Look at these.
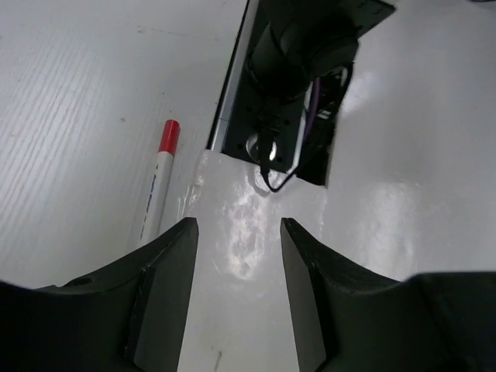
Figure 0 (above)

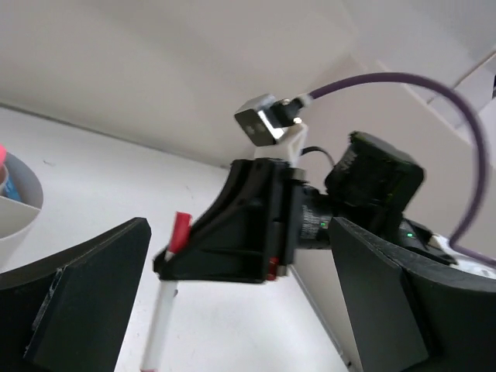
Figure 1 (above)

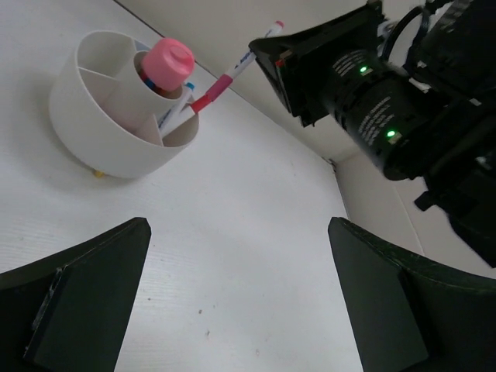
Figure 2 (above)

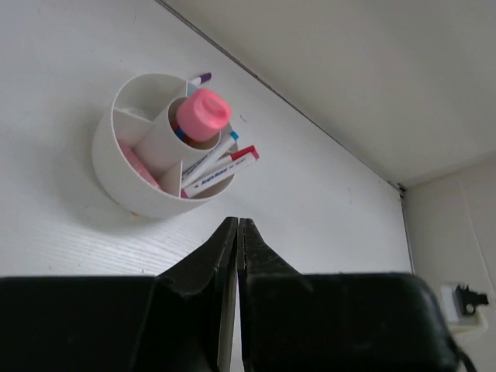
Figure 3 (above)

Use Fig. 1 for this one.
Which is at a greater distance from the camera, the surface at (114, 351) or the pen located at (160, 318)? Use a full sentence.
Comparing the surface at (114, 351) with the pen located at (160, 318), the object at greater depth is the pen located at (160, 318).

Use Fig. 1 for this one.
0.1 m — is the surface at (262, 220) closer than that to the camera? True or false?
False.

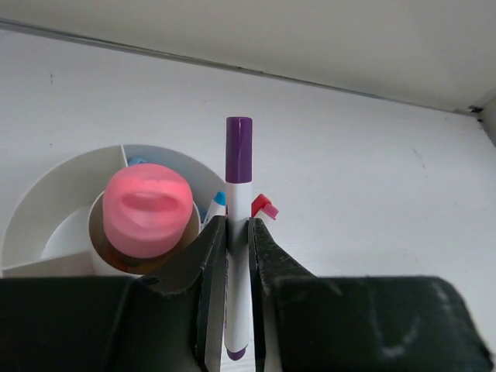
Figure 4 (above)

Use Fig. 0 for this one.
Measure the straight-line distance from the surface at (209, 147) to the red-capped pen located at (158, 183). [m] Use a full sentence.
The distance from the surface at (209, 147) to the red-capped pen located at (158, 183) is 0.056 m.

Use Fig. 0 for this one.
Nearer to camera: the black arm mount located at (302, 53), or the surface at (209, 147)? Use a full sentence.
Between the black arm mount located at (302, 53) and the surface at (209, 147), the one that comes first in depth is the black arm mount located at (302, 53).

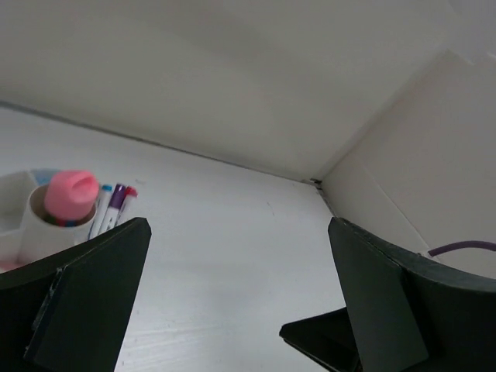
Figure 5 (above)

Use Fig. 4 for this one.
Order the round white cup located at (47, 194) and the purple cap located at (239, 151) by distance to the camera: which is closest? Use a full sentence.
The round white cup located at (47, 194) and the purple cap located at (239, 151) differ in depth, and the closer of them is the purple cap.

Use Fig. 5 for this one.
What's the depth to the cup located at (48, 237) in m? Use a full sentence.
Measured from the camera, the cup located at (48, 237) is 0.295 m away.

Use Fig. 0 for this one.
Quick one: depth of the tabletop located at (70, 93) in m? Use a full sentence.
The tabletop located at (70, 93) is at a depth of 0.242 m.

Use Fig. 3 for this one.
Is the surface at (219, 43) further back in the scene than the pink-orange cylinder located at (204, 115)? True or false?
True.

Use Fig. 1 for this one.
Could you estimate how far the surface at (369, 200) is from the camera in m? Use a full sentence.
The distance from the camera to the surface at (369, 200) is 0.280 m.

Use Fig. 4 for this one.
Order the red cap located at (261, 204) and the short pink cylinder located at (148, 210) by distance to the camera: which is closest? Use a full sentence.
When the red cap located at (261, 204) and the short pink cylinder located at (148, 210) are compared by distance to the camera, the closer is the short pink cylinder.

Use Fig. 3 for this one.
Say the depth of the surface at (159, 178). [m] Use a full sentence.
The camera's distance to the surface at (159, 178) comes out to 0.335 m.

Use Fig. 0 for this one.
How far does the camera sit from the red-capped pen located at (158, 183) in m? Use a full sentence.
The camera is separated from the red-capped pen located at (158, 183) by 0.246 m.

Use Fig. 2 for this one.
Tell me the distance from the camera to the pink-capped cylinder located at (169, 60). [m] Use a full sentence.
The distance between the lens and the pink-capped cylinder located at (169, 60) is 0.285 m.

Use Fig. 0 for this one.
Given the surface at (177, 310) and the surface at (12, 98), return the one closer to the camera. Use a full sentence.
Looking at the surface at (177, 310) and the surface at (12, 98), the camera sits closer to the surface at (177, 310).

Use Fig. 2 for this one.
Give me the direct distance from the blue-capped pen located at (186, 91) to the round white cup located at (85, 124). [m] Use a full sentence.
The segment joining the blue-capped pen located at (186, 91) and the round white cup located at (85, 124) has a length of 0.119 m.

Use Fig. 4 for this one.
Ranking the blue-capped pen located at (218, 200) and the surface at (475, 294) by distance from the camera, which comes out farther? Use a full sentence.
Out of the blue-capped pen located at (218, 200) and the surface at (475, 294), the one further from the camera is the surface at (475, 294).

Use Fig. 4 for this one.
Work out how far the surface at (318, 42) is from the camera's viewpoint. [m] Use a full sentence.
The camera sees the surface at (318, 42) at a depth of 0.471 m.

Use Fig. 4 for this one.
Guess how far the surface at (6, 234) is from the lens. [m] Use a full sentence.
The surface at (6, 234) has a depth from the camera of 0.170 m.

